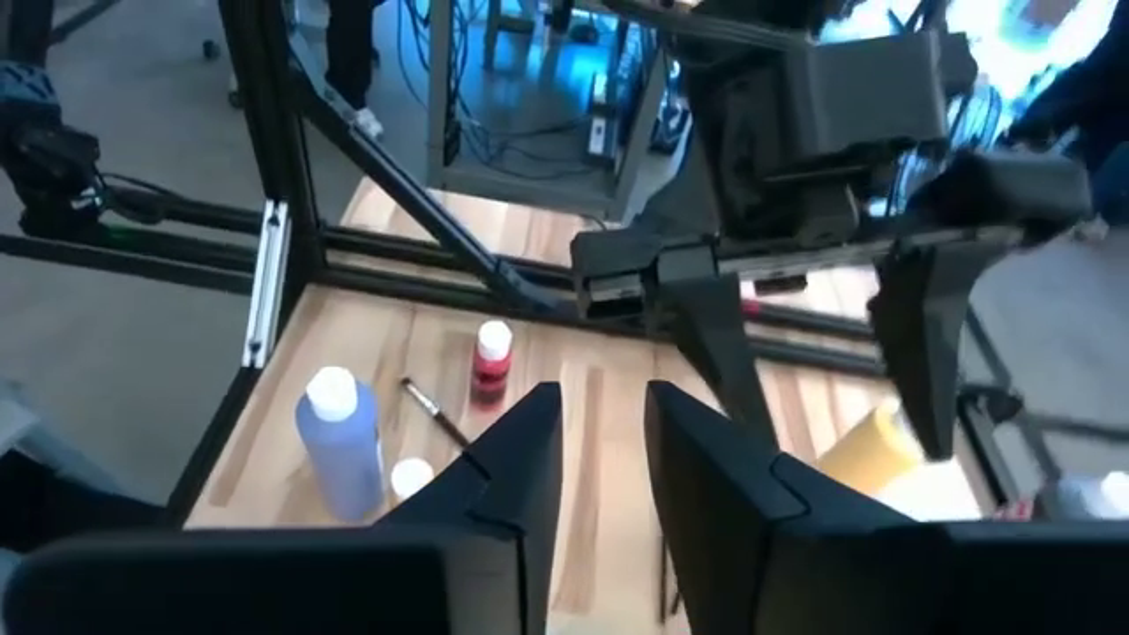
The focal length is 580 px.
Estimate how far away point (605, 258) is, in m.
0.207
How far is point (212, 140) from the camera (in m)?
2.011
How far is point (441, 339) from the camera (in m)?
0.585
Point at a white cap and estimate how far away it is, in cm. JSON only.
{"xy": [330, 388], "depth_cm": 34.7}
